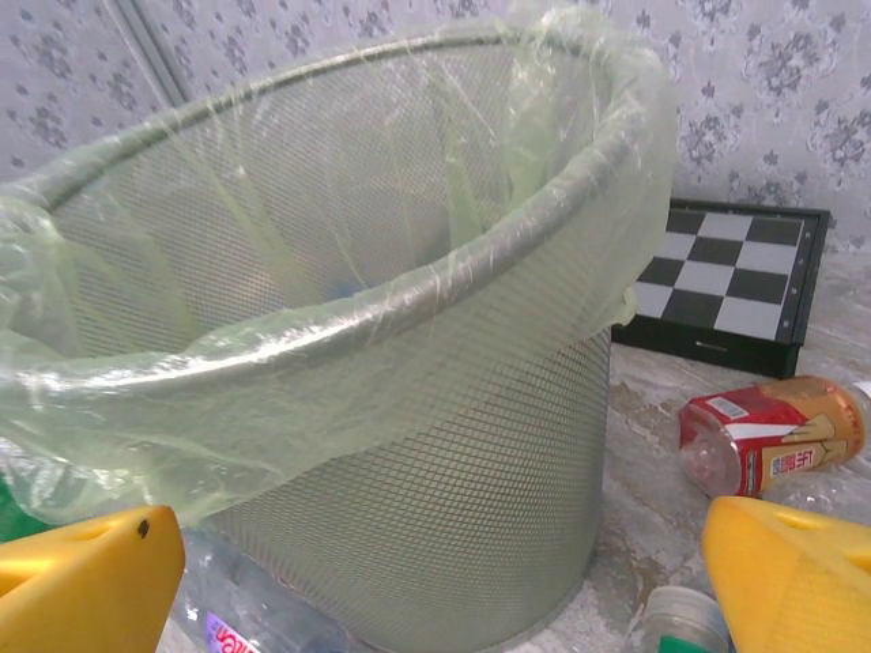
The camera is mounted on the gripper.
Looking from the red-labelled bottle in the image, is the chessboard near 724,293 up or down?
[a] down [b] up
b
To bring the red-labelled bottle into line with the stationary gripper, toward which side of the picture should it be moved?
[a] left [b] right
a
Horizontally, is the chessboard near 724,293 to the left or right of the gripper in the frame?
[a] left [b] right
b
